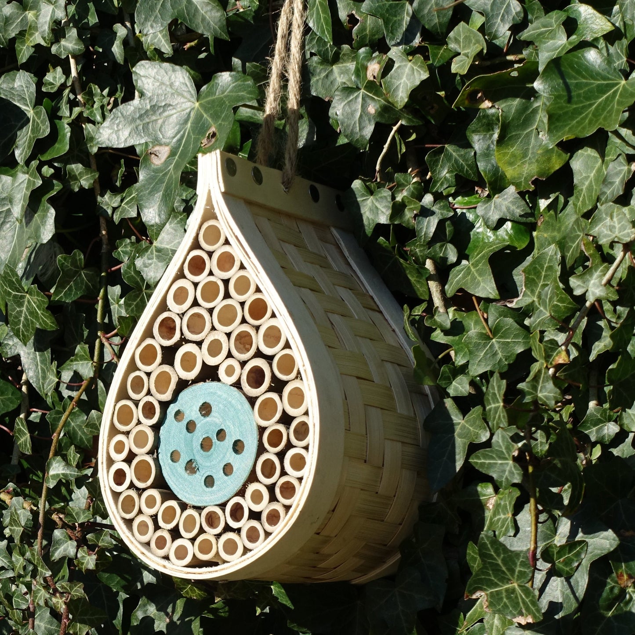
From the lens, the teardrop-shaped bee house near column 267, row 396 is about 0.56 meters away.
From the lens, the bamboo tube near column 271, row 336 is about 0.56 meters away.
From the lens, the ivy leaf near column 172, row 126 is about 0.63 meters away.
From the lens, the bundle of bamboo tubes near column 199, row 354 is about 0.58 meters away.
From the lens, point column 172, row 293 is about 0.59 meters away.
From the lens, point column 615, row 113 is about 0.54 meters away.
